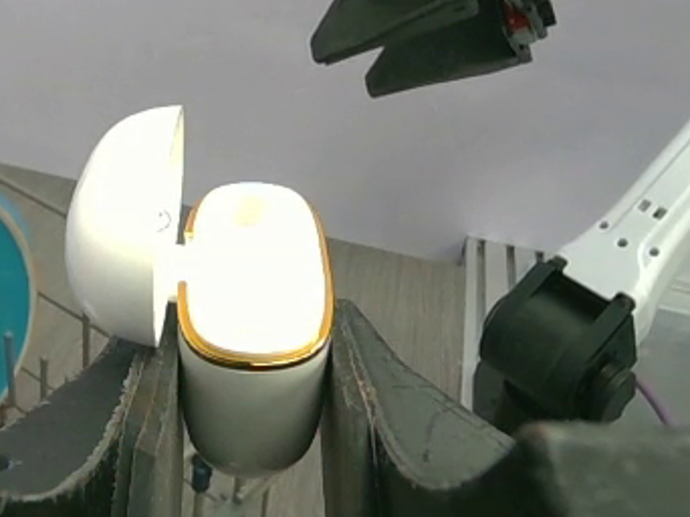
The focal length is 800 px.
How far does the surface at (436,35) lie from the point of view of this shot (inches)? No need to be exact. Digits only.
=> 16
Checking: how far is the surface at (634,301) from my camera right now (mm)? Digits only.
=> 473
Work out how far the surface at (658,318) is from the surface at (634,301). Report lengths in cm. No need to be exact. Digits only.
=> 32
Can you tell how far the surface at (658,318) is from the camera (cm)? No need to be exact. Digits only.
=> 77
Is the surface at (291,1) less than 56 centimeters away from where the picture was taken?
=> no
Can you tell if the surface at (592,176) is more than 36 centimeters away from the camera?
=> yes
